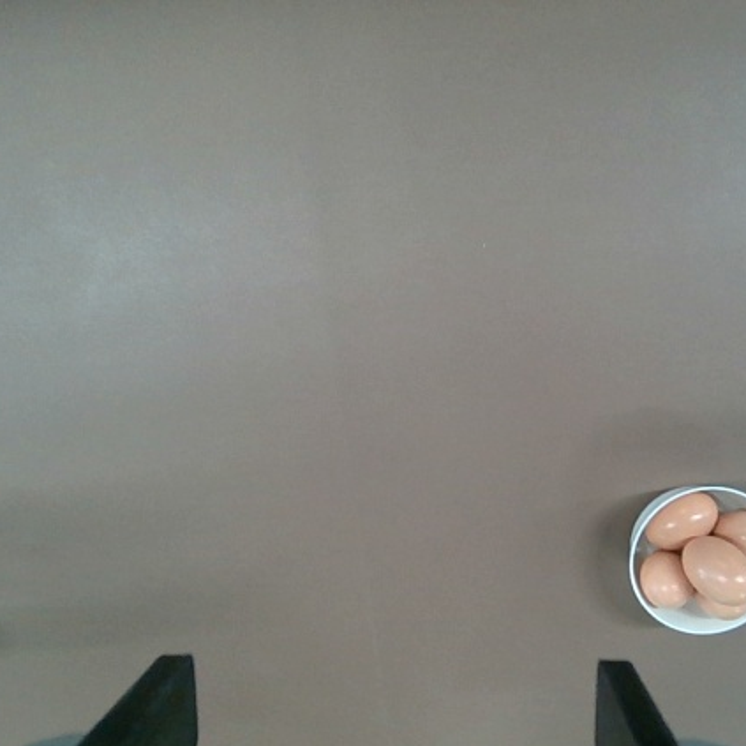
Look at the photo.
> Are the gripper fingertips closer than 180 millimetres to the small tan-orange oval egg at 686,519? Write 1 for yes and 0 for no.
0
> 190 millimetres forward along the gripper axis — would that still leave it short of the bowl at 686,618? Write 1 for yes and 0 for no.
1
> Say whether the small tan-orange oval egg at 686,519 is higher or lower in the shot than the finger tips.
Higher
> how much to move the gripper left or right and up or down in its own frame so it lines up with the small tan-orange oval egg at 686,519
196 millimetres to the right, then 52 millimetres down
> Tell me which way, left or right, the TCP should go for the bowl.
Right
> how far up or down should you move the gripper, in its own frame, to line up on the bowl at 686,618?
130 millimetres down
